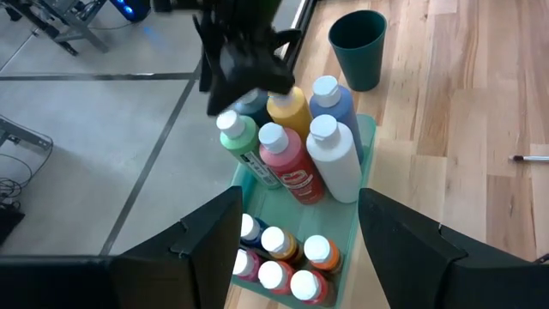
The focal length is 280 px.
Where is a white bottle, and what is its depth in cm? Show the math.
Pixel: (330, 142)
Opposite edges: (317, 168), (355, 149)
Size in pixels = √((355 − 317)² + (168 − 149)²) = 42 px
True size ≈ 4.4 cm
Distance = focal length × true size ÷ size in pixels = 280 × 4.4 ÷ 42 = 29.3 cm
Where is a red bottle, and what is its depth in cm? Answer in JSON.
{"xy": [283, 153], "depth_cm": 29.6}
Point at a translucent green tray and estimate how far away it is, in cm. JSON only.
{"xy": [328, 218], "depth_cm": 39.2}
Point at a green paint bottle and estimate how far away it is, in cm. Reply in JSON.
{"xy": [237, 125], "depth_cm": 32.0}
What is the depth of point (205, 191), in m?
1.55
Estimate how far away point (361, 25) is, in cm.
42.6
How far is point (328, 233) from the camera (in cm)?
38.2
